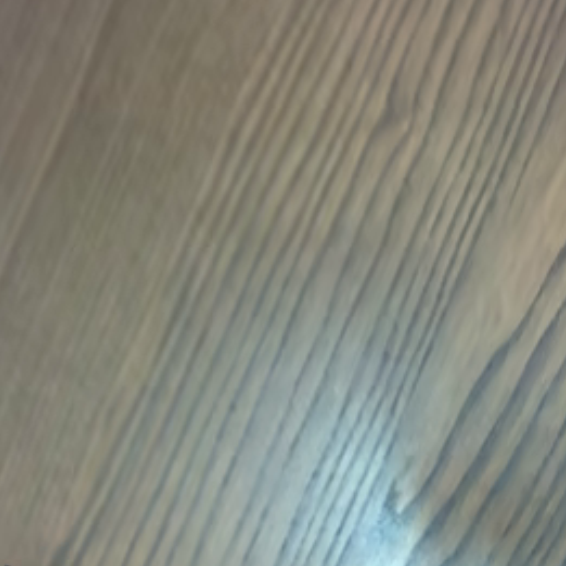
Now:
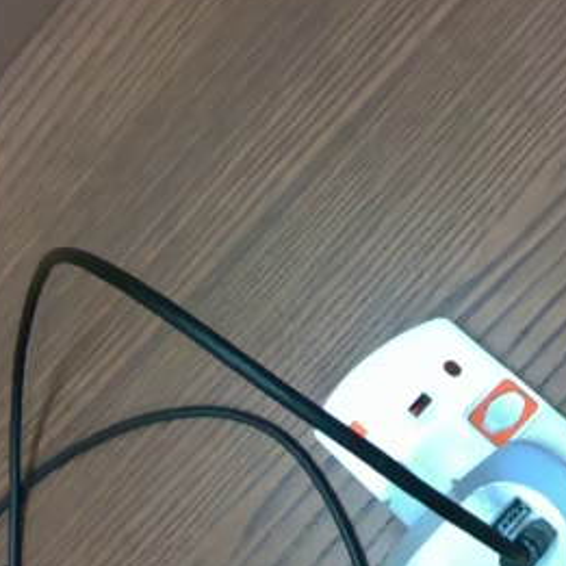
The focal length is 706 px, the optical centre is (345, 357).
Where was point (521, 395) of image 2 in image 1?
out of view
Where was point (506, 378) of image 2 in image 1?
out of view
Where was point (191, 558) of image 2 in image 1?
out of view
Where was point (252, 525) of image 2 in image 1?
out of view
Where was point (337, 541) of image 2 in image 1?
out of view
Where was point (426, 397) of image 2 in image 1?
out of view
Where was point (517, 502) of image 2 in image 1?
out of view
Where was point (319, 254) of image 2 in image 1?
out of view
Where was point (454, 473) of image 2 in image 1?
out of view
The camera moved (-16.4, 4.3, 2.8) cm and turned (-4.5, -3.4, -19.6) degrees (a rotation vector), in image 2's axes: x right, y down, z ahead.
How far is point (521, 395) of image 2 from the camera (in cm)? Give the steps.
In image 1: out of view, so can't triangulate
Depth by eye ≈ 24.5 cm
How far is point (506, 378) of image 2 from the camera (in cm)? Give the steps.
In image 1: out of view, so can't triangulate
Depth by eye ≈ 24.8 cm
